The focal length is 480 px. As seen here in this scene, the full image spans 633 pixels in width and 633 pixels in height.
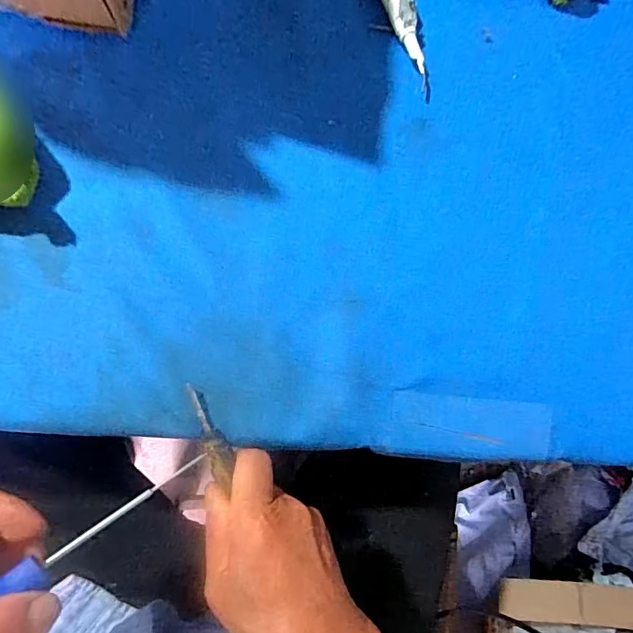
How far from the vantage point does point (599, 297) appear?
347 mm

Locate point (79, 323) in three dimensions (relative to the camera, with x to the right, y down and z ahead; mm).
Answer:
(-146, 7, 302)

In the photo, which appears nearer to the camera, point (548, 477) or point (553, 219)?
point (553, 219)

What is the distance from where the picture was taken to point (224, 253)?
320 mm

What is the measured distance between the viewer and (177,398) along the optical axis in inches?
11.78

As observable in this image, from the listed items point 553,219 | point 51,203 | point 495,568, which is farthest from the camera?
point 495,568

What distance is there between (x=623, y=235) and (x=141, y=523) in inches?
17.89

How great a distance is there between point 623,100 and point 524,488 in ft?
2.49

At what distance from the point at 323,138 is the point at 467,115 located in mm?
103

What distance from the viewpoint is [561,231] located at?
0.35m

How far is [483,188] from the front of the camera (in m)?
0.35

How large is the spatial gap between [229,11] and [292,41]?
0.04m

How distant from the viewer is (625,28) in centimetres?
38.2

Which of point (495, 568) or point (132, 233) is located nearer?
point (132, 233)

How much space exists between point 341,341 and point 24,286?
19.9cm

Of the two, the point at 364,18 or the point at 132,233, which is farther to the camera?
the point at 364,18

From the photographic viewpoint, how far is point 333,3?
357mm

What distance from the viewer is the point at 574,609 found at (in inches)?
27.63

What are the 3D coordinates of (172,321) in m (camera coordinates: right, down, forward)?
(-0.090, 0.006, 0.307)

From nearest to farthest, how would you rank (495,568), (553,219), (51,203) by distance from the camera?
(51,203)
(553,219)
(495,568)

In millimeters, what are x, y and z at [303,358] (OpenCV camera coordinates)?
(-8, 29, 313)

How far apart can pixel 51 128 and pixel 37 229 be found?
0.06 metres

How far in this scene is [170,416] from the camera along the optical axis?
11.74 inches
